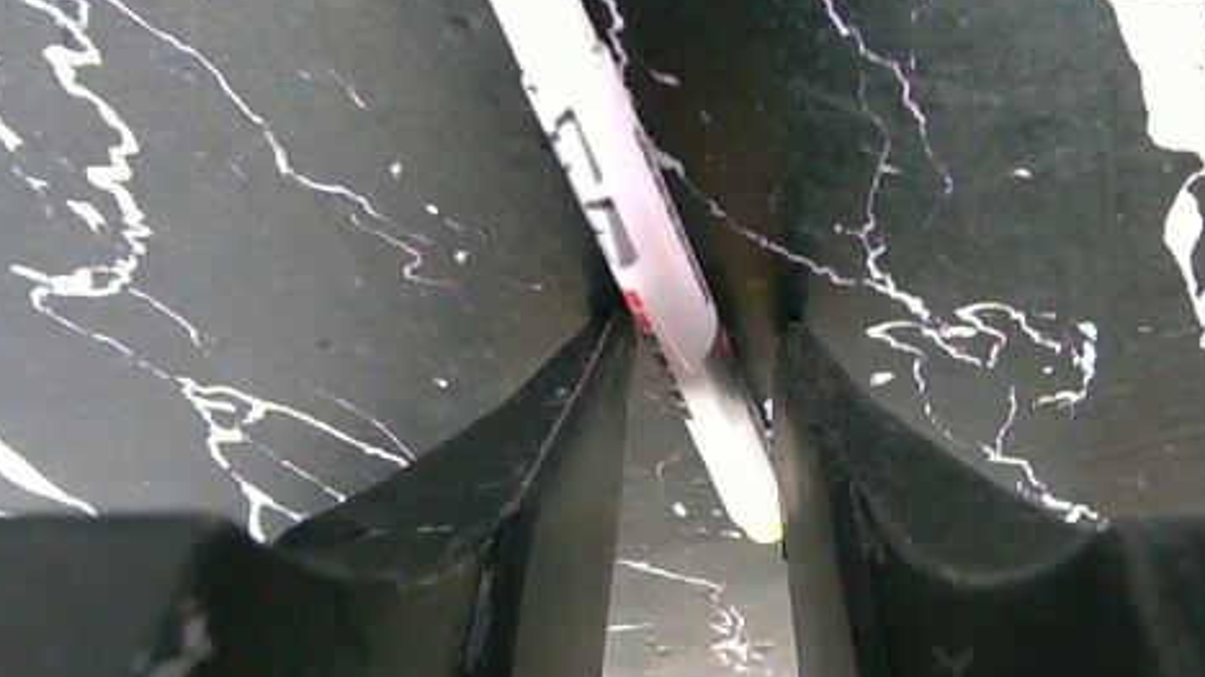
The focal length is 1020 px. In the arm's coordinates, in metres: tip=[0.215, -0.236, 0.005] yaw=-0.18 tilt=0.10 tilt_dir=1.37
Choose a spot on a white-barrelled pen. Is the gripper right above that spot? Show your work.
White-barrelled pen: at (567, 75)
Spot straight below the gripper: (696, 327)
Offset right in the image ≈ -0.013 m
Offset up in the image ≈ 0.049 m
Image right, in the arm's axes = (cos(yaw), sin(yaw)) = (cos(-0.18), sin(-0.18)) = (0.984, -0.179)
Image up, in the arm's axes = (-sin(yaw), cos(yaw)) = (0.179, 0.984)
Move = offset right × image right + offset up × image up = -0.013 × (0.984, -0.179) + 0.049 × (0.179, 0.984) = (-0.004, 0.051) m
New position = tip + move = (0.215, -0.236) + (-0.004, 0.051) = (0.211, -0.185) m
Length of the move = √((-0.004)² + 0.051²) = 0.051 m
Lined up (within 0.02 m)? 0.051 ≥ 0.02, so no
